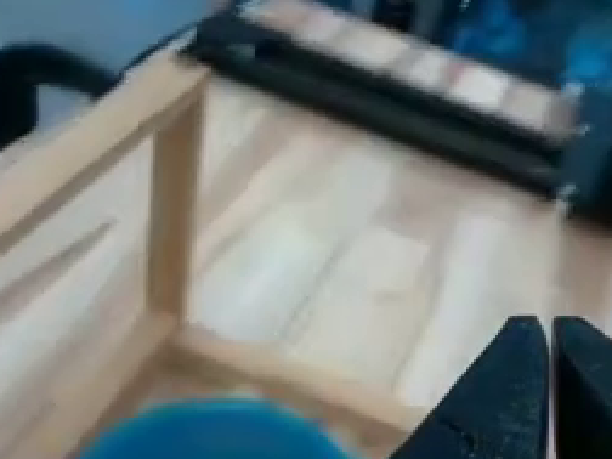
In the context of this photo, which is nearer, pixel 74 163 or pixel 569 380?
pixel 569 380

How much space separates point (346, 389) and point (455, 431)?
35.6 centimetres

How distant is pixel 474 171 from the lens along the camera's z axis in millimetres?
632

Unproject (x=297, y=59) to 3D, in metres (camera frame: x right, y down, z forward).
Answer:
(-0.004, -0.147, 0.692)

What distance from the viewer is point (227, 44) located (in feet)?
2.23

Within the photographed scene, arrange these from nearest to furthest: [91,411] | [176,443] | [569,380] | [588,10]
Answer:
[569,380]
[176,443]
[91,411]
[588,10]

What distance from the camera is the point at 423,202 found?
589mm

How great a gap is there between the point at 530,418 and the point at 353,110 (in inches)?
23.32

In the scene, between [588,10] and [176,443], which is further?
[588,10]

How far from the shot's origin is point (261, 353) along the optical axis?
16.96 inches

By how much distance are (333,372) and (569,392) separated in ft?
1.22

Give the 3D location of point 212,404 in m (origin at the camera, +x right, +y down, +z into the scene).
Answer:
(-0.036, 0.072, 0.338)

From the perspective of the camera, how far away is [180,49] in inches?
25.88

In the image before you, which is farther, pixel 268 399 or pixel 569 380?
pixel 268 399

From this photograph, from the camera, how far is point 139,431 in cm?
32.7

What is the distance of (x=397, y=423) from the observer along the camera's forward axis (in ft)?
1.33

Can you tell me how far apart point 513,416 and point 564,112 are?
2.307 feet

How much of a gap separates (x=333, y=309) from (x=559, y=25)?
2.63m

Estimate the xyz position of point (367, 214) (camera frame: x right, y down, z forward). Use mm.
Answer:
(46, -11, 567)

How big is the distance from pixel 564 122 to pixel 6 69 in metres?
0.46

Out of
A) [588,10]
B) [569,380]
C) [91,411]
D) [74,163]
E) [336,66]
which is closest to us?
[569,380]

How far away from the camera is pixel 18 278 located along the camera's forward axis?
472 millimetres

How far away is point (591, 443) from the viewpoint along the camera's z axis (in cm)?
7.7
